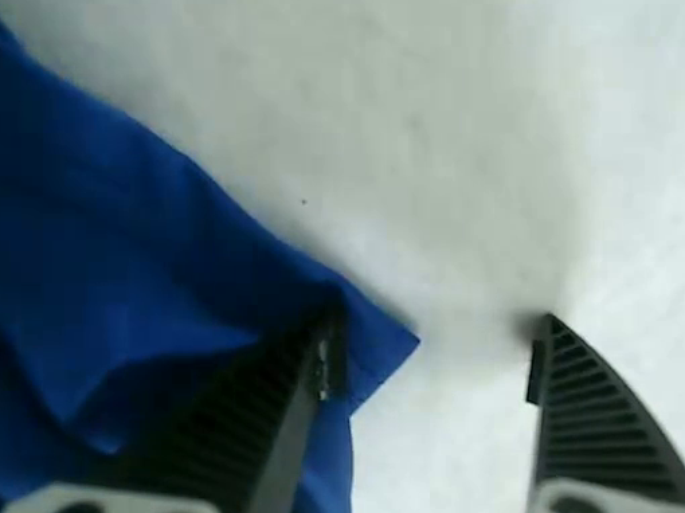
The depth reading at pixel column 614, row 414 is 9.2cm.
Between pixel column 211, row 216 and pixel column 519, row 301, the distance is 6.2cm.
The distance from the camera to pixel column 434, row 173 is 10.8cm.
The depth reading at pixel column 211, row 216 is 11.5cm.
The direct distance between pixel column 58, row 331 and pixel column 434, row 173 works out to 8.1cm.
